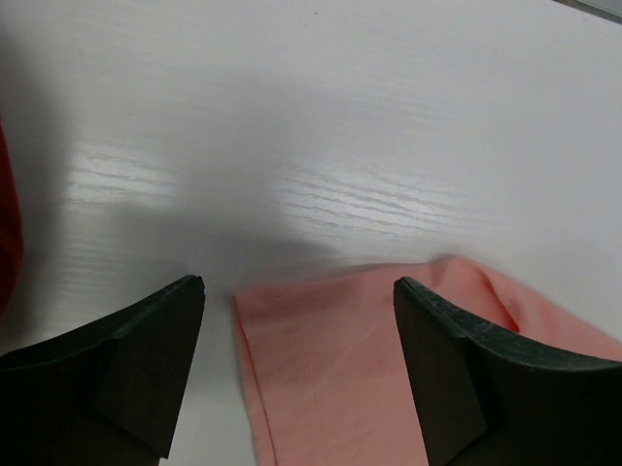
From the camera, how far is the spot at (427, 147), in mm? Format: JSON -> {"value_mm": 178}
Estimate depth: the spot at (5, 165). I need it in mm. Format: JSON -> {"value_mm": 110}
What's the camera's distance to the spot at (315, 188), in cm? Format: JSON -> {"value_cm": 16.6}
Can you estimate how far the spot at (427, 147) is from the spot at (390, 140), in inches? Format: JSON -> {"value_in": 0.8}
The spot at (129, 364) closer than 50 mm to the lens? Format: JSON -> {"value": false}
